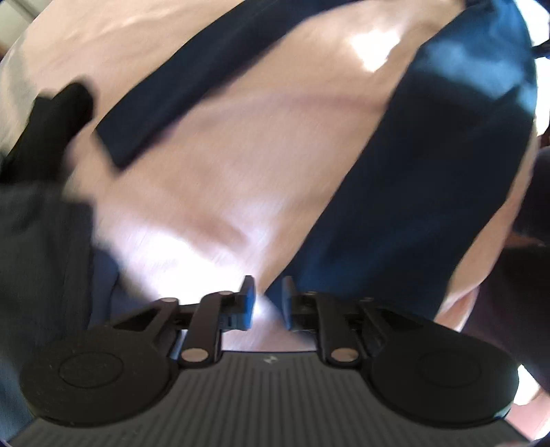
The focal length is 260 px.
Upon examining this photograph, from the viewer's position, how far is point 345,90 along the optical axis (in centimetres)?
19.5

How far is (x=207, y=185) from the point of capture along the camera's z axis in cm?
20.2

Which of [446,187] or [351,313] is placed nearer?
[351,313]

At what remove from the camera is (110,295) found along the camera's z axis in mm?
198

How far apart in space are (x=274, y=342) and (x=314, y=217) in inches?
3.87

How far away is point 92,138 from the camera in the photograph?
0.232 m

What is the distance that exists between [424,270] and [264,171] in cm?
14.2

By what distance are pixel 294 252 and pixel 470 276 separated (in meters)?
0.150

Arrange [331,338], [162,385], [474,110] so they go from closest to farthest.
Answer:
[162,385] → [331,338] → [474,110]

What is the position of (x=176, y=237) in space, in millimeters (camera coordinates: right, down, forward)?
(-81, 6, 201)

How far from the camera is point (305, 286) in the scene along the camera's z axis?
17.4 cm

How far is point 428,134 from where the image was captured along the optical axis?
16.2 centimetres

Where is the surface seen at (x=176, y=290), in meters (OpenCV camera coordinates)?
(-0.082, 0.050, 0.196)

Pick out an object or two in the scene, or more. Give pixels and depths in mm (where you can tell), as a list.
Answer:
- pale bedcover (213, 165): 203 mm
- black garment (52, 127)

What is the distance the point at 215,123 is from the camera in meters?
0.208

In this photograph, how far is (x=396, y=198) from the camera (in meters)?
0.165

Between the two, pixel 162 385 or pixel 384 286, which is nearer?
pixel 162 385

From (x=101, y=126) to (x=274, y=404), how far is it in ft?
1.005
